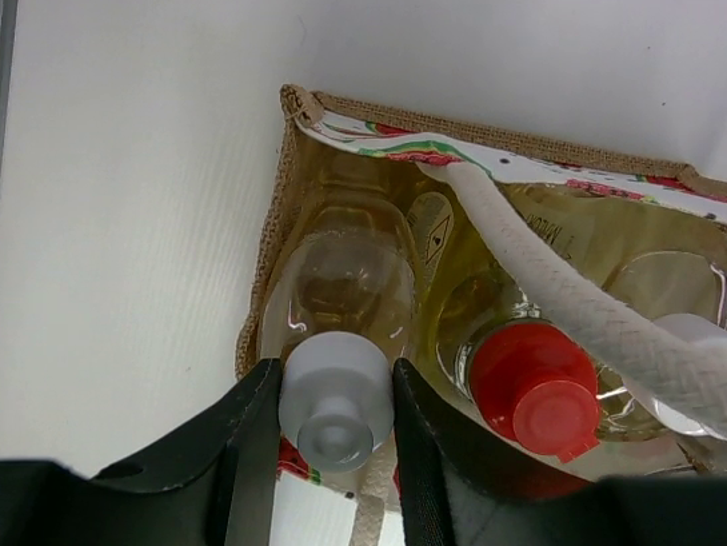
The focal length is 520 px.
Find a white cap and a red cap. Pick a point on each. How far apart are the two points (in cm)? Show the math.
White cap: pixel (338, 415), depth ≈ 12.5 cm
Red cap: pixel (532, 379), depth ≈ 11.9 cm
Gap across the image ≈ 4.6 cm
Depth gap = 12.5 - 11.9 = 0.6 cm
Total distance = √(gap across the image² + depth gap²) = √(4.6² + 0.6²) = 4.6 cm
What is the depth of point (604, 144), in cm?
28.9
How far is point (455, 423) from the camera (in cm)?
9.6
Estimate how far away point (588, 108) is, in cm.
28.4
